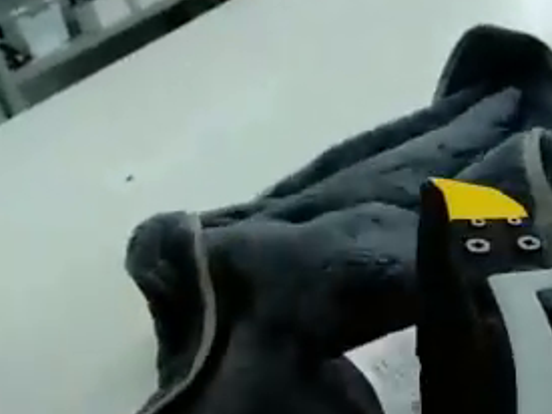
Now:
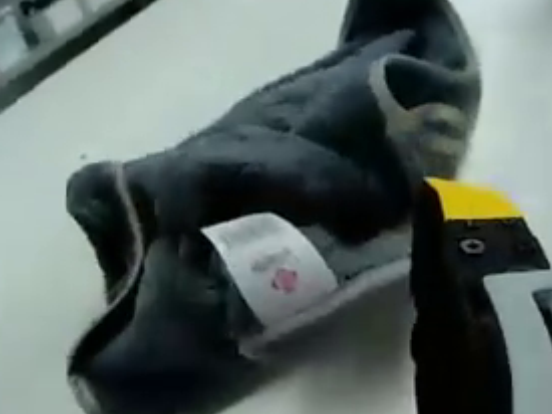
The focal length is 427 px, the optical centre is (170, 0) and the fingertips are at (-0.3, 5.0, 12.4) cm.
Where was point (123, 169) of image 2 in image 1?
[202, 229]
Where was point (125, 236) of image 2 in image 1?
[193, 304]
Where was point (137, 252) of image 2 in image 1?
[207, 326]
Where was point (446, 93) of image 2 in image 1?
out of view
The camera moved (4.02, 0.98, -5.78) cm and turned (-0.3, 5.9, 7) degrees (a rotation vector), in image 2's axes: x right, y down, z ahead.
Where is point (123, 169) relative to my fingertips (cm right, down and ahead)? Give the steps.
Match in image 1: (202, 229)
Lens distortion: too large to triangulate
Estimated depth ≈ 26.6 cm
Right of the camera ≈ -3.1 cm
Down from the camera ≈ 11.2 cm
From the fingertips = (right, down, depth) − fingertips = (-3.1, 11.2, 26.6) − (-0.3, 5.0, 12.4) = (-2.8, 6.2, 14.2) cm
Would the fingertips close on that exact spot? no
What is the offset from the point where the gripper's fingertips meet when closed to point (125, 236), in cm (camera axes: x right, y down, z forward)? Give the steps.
Match in image 1: (193, 304)
Lens distortion: too large to triangulate
Estimated depth ≈ 23.9 cm
Right of the camera ≈ -2.8 cm
Down from the camera ≈ 14.8 cm
From the fingertips = (right, down, depth) − fingertips = (-2.8, 14.8, 23.9) − (-0.3, 5.0, 12.4) = (-2.5, 9.8, 11.5) cm
Would the fingertips close on that exact spot? no
